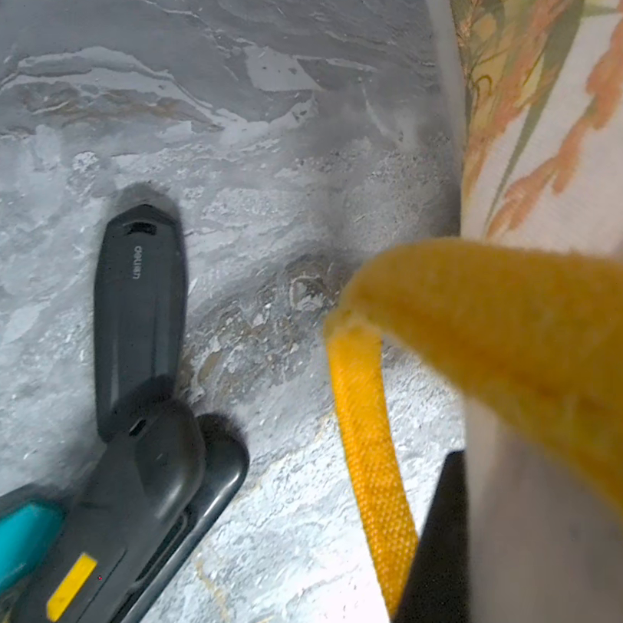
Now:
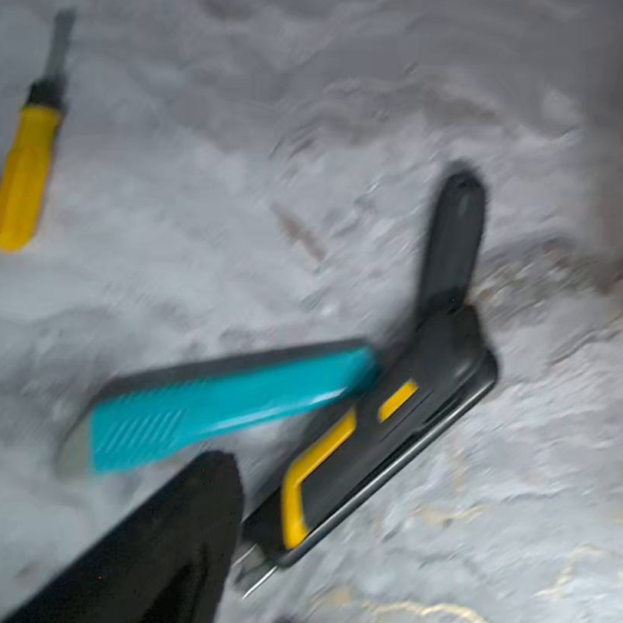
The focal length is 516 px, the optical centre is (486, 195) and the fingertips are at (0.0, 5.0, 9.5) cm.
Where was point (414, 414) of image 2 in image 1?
[107, 588]
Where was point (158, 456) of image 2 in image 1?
out of view
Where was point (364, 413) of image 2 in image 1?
out of view
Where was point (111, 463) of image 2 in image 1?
out of view
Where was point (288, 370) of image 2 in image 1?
out of view
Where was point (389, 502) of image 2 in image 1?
out of view
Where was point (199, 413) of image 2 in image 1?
out of view
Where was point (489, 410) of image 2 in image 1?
[247, 505]
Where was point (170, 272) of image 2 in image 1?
out of view
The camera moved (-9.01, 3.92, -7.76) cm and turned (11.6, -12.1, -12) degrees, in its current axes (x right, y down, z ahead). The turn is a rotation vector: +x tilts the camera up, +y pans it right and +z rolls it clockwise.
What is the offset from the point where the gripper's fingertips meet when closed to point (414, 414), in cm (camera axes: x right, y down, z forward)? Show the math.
In image 1: (107, 588)
Lens distortion: small
With the camera's turn undone = (107, 588) rotated by (-11.6, 12.1, 12) degrees = (127, 619)
Disparity in x = 127 − 414 = -287 px
Pixels from centre = 127 − 486 = -359 px
Depth = (focal length × move right − pixels from centre × move ahead) ÷ disparity = (516 × (-9.01) − (-359) × (-7.76)) ÷ (-287) = (-4649.16 − 2785.84) ÷ (-287) = -7435 ÷ (-287) = 25.9 cm
Right of the camera ≈ -3.6 cm
Down from the camera ≈ 10.3 cm
From the fingertips = (right, down, depth) − fingertips = (-3.6, 10.3, 25.9) − (0.0, 5.0, 9.5) = (-3.6, 5.3, 16.4) cm
Between the fingers? no
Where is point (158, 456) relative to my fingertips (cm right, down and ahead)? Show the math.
In image 1: out of view, so can't triangulate
Depth by eye ≈ 25.8 cm
Right of the camera ≈ -16.4 cm
Down from the camera ≈ 12.2 cm
From the fingertips = (right, down, depth) − fingertips = (-16.4, 12.2, 25.8) − (0.0, 5.0, 9.5) = (-16.4, 7.2, 16.3) cm
Between the fingers? no
